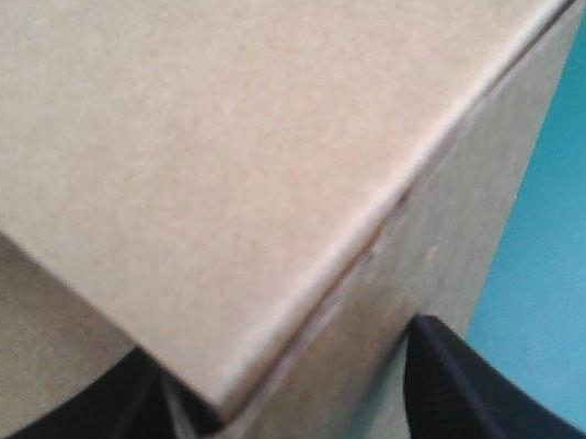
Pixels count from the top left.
Operator: I'd like to know how much farther the spot at column 395, row 339 is than the cover at column 266, row 137 from where the camera is. Report lengths in cm.
Robot: 3.5 centimetres
Operator: I'd like to know how much farther the spot at column 337, row 416 is than the spot at column 255, row 336 from where the camera is. Report lengths in cm.
Robot: 4.0 centimetres
Operator: I'd like to know how much farther the spot at column 541, row 332 is than the spot at column 211, row 222 from where the camera is. Report lengths in cm.
Robot: 16.3 centimetres
Operator: What's the 3D distance the cover at column 266, row 137 to the spot at column 395, row 339? Report lengths in cm.
Robot: 5.8 centimetres
